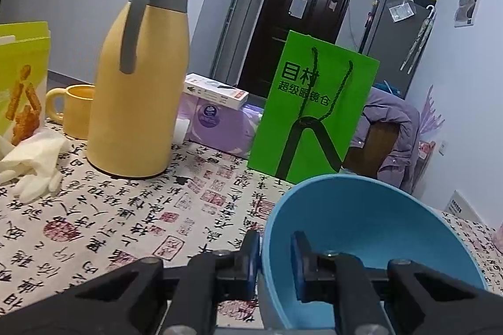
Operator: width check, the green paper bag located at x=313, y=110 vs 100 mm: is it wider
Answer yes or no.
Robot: Yes.
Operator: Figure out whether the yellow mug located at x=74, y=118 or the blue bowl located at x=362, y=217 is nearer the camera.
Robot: The blue bowl.
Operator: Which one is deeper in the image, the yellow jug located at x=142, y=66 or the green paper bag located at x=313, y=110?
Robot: The green paper bag.
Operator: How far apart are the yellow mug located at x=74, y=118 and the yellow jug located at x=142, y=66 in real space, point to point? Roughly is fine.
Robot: 22 cm.
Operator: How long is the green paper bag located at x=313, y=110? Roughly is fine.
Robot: 28 cm.
